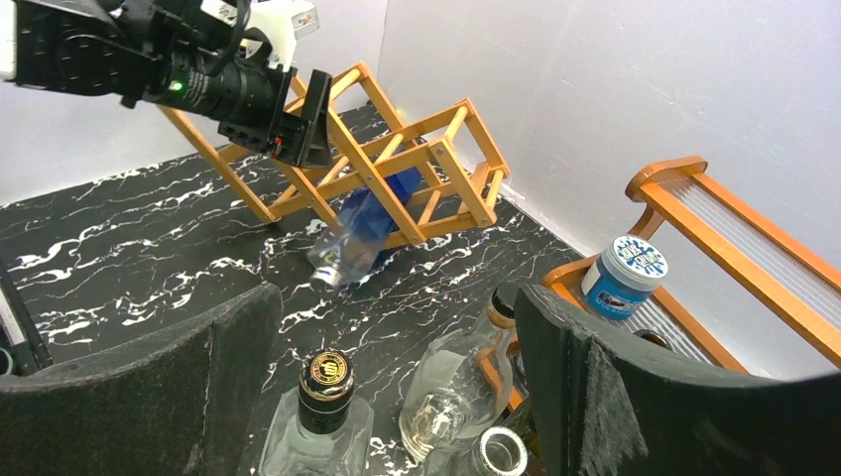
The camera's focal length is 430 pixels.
> Cutting a taut straight cable from the camera to each object, which object, the blue bottle at pixel x=345, y=250 or the labelled bottle at pixel x=462, y=381, gets the shorter cable?
1) the labelled bottle
2) the blue bottle
1
> If the true camera distance of the labelled bottle at pixel x=462, y=381 were mistakenly recorded as the distance of the blue bottle at pixel x=345, y=250, would the recorded value for the blue bottle at pixel x=345, y=250 be too high or too low?
1) too low
2) too high
1
> With scissors working up from the picture's bottom, which of the labelled bottle at pixel x=462, y=381 or the blue bottle at pixel x=345, y=250 do they reach first?
1) the blue bottle
2) the labelled bottle
2
